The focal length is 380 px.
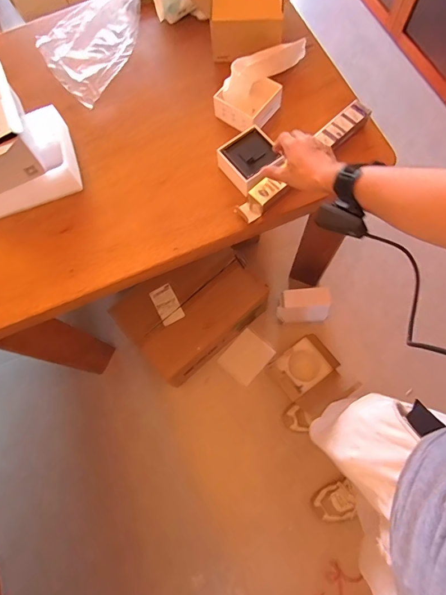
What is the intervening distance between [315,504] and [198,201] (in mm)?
1050

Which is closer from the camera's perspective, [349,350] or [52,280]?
[52,280]

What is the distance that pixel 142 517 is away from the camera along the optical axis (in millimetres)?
1304

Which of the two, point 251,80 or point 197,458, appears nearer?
point 251,80

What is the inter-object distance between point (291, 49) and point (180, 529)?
1450 mm

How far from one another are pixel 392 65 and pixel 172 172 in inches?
65.21

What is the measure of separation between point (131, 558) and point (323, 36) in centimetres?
264.6

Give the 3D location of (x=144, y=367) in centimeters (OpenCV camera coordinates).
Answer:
(-29.9, 26.5, 143.5)

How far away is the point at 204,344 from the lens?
121.5 centimetres

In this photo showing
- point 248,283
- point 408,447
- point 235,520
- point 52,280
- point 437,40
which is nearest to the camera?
point 408,447

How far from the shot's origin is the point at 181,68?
2.917ft

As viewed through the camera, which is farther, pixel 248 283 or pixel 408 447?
pixel 248 283

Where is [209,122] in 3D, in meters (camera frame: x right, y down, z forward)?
(-0.030, -0.390, 0.829)

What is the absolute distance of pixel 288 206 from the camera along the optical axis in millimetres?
746

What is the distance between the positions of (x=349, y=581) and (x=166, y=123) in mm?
1383

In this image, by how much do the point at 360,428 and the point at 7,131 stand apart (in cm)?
76.6

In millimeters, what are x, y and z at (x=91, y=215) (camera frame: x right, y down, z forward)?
(-276, -172, 777)

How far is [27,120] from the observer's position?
29.07 inches

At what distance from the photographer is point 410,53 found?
1761mm

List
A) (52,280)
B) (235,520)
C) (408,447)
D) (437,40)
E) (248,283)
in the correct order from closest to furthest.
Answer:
(408,447)
(52,280)
(248,283)
(235,520)
(437,40)

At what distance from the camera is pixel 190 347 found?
120.9 cm

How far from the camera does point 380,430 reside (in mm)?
580

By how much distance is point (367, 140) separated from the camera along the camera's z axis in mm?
822
